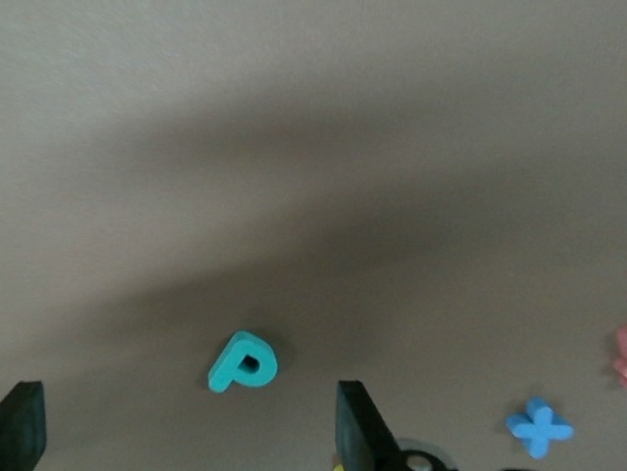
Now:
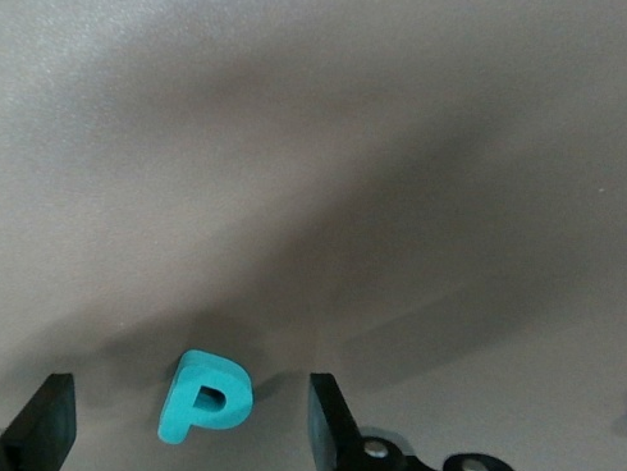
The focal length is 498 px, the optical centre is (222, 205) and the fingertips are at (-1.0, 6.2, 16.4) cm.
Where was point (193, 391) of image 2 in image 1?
[236, 358]
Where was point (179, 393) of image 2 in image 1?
[230, 357]
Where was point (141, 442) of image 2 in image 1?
[190, 389]
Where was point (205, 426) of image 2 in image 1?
[243, 383]
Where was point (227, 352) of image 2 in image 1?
[262, 335]
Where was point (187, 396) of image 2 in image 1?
[231, 361]
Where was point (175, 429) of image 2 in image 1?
[221, 382]
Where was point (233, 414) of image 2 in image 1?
[264, 375]
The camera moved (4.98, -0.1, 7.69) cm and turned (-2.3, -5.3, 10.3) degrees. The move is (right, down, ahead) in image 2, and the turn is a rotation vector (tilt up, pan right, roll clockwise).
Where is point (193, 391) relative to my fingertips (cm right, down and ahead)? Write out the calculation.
Match in image 1: (236, 358)
Lens distortion: small
Corrected for the turn = (236, 358) rotated by (2.3, 5.3, -10.3) degrees = (307, 329)
Shift in x = 307 - 193 = 114 px
Pixels from centre = 307 - 222 = 85 px
Depth = (focal length * move right - pixels from centre * move ahead) / shift = (498 * 4.98 - 85 * 7.69) / 114 = (2480.04 - 653.65) / 114 = 1826.39 / 114 = 16.0 cm
Right of the camera = (x - centre x) * depth / focal length = (193 - 222) * 16.0 / 498 = -0.9 cm
Down from the camera = (y - centre y) * depth / focal length = (391 - 205) * 16.0 / 498 = 6.0 cm
Offset = (right, down, depth) - fingertips = (-0.9, 6.0, 16.0) - (-1.0, 6.2, 16.4) = (0.1, -0.2, -0.4) cm
Would closing now pinch that exact spot? yes
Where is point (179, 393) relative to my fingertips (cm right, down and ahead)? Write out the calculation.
Match in image 1: (230, 357)
Lens distortion: small
Corrected for the turn = (230, 357) rotated by (2.3, 5.3, -10.3) degrees = (301, 329)
Shift in x = 301 - 179 = 122 px
Pixels from centre = 301 - 222 = 79 px
Depth = (focal length * move right - pixels from centre * move ahead) / shift = (498 * 4.98 - 79 * 7.69) / 122 = (2480.04 - 607.51) / 122 = 1872.53 / 122 = 15.3 cm
Right of the camera = (x - centre x) * depth / focal length = (179 - 222) * 15.3 / 498 = -1.3 cm
Down from the camera = (y - centre y) * depth / focal length = (393 - 205) * 15.3 / 498 = 5.8 cm
Offset = (right, down, depth) - fingertips = (-1.3, 5.8, 15.3) - (-1.0, 6.2, 16.4) = (-0.3, -0.4, -1.1) cm
Would closing now pinch that exact spot? yes
